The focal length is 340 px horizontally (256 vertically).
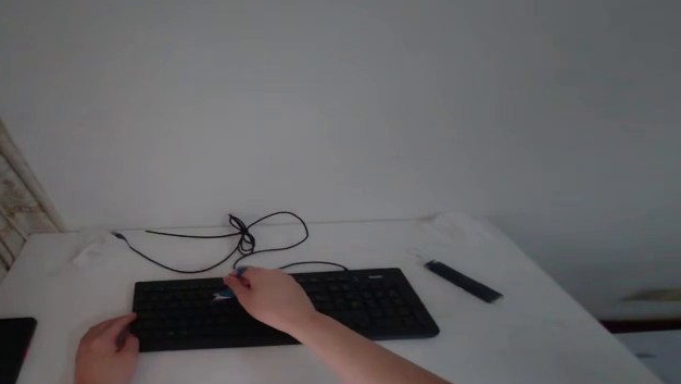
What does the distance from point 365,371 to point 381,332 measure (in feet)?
0.61

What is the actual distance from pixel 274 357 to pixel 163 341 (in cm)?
14.8

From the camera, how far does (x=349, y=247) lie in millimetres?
630

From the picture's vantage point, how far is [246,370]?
0.36 m

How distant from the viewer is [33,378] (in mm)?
276

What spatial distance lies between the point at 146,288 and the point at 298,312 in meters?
0.25

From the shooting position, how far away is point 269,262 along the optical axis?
561 millimetres

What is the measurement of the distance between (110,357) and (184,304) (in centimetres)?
14.4

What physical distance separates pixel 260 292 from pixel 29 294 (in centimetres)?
38.0

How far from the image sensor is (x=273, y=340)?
0.41m

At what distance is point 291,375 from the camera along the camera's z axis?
37.0 cm

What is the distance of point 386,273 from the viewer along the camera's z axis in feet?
1.87

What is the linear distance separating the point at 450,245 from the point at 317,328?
15.22 inches

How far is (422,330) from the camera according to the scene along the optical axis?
1.635ft

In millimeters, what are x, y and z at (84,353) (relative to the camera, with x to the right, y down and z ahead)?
(-277, 243, 285)

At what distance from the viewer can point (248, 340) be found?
1.307ft

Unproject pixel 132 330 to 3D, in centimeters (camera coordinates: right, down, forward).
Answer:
(-26.2, 24.2, 36.6)

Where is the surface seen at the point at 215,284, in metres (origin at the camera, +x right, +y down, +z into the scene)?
(-0.174, 0.180, 0.477)
